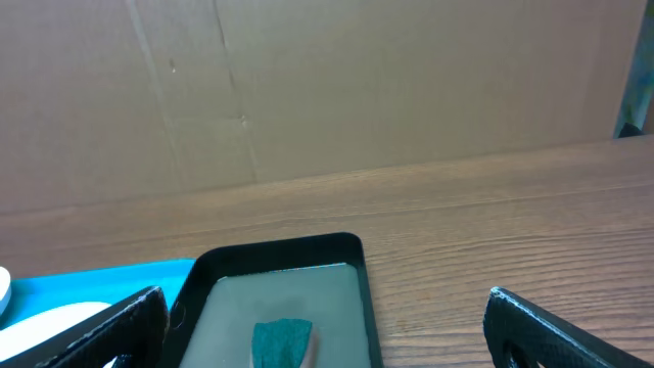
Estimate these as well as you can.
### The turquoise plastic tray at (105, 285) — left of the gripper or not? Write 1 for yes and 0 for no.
1

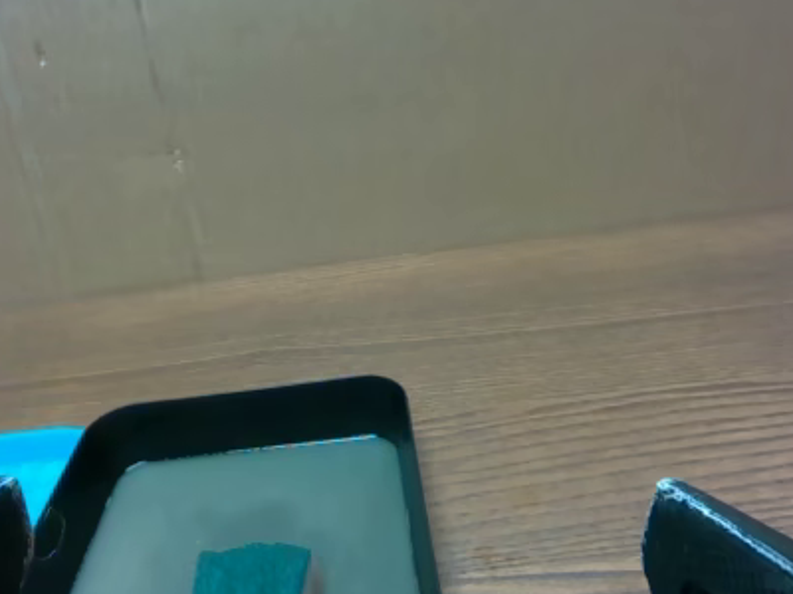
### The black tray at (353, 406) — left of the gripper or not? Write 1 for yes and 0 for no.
0

